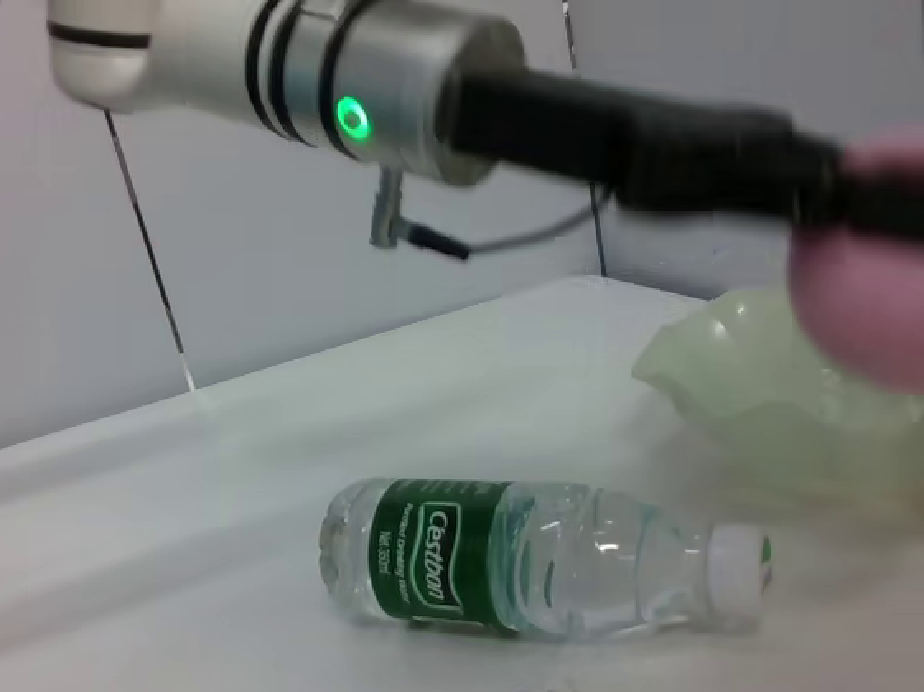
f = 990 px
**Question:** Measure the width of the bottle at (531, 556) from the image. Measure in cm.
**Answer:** Something like 6.0 cm.

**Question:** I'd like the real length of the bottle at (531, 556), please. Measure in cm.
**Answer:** 18.0 cm.

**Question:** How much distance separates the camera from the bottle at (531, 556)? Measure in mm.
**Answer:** About 375 mm from the camera.

